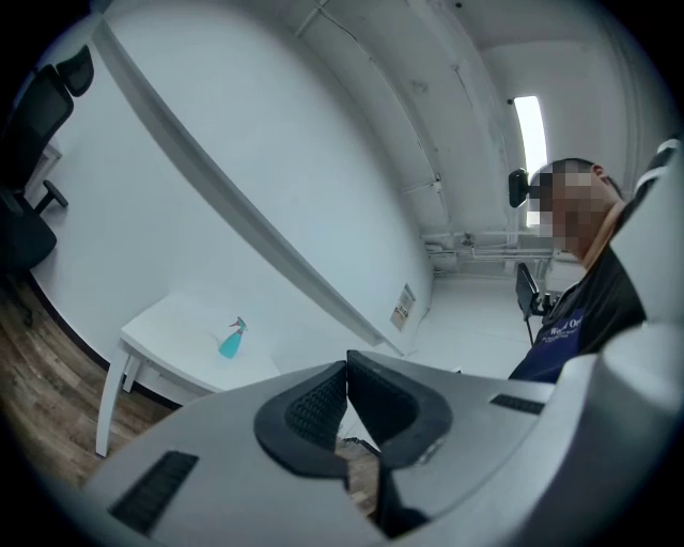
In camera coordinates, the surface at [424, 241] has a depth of 2.324 meters.
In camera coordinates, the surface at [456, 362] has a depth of 1.687 meters.
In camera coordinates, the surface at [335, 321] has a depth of 1.439 meters.
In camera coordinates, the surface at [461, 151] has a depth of 1.268 meters.
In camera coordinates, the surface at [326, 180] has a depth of 1.099 meters.
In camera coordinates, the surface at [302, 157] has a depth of 0.954 meters.
